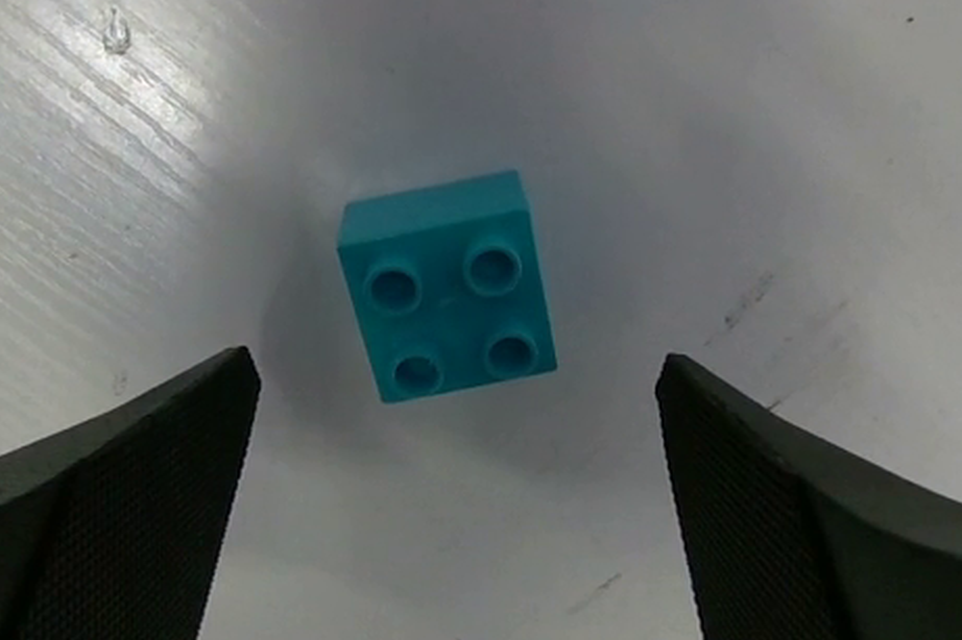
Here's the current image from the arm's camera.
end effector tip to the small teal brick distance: 2.8 cm
